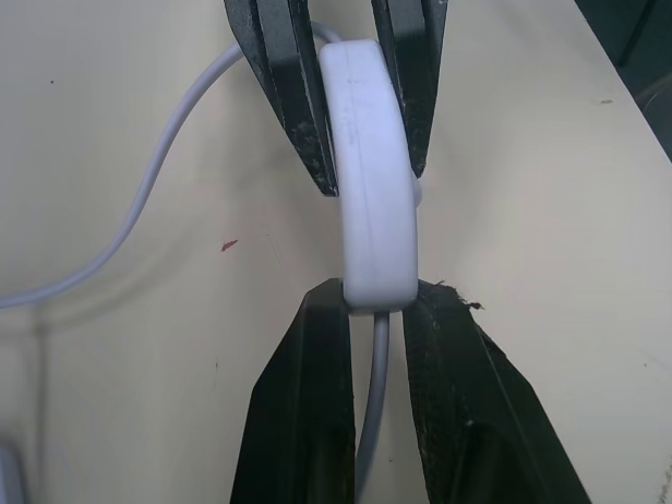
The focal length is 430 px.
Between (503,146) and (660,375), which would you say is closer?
(660,375)

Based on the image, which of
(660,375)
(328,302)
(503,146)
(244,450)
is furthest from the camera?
(503,146)

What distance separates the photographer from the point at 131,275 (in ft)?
0.562

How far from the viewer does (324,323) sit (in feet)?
0.252

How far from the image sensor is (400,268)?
0.074m

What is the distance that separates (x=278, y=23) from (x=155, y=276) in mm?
118

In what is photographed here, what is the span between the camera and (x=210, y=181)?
7.28 inches

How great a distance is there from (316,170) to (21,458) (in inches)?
5.89

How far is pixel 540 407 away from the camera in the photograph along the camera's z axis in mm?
63

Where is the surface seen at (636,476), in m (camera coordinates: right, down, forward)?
(0.081, 0.060, 0.113)

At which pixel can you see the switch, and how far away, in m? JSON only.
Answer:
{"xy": [372, 198], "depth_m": 0.076}

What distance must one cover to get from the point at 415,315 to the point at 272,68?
0.056 metres

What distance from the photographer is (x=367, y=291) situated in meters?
0.074

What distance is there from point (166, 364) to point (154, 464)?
3.2 centimetres

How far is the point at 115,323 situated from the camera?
0.164 m

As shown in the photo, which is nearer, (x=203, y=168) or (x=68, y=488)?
(x=68, y=488)

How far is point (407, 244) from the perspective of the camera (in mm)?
75

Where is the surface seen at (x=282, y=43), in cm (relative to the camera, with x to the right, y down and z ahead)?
(-1.1, -4.1, 8.3)
